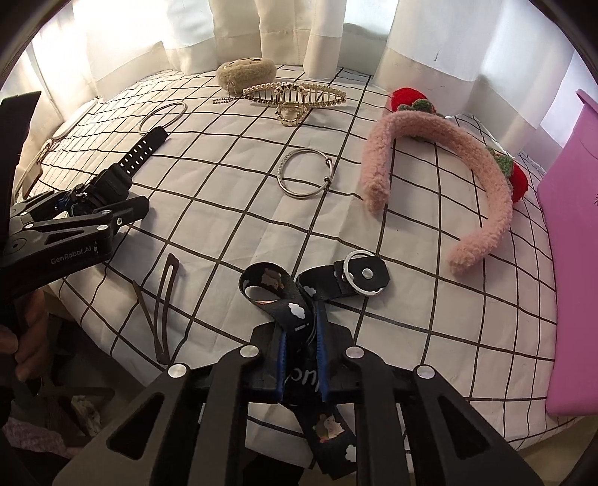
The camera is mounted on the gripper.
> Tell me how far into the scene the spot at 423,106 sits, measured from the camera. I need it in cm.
That's 17.1cm.
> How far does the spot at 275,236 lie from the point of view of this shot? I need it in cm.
Roughly 14.8cm from the viewpoint.
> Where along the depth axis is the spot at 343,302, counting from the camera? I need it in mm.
It's roughly 130mm from the lens.
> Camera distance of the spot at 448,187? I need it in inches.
About 6.7in.
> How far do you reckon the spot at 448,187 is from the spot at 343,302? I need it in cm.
Approximately 14.8cm.
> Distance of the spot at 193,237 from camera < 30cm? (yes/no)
Yes.
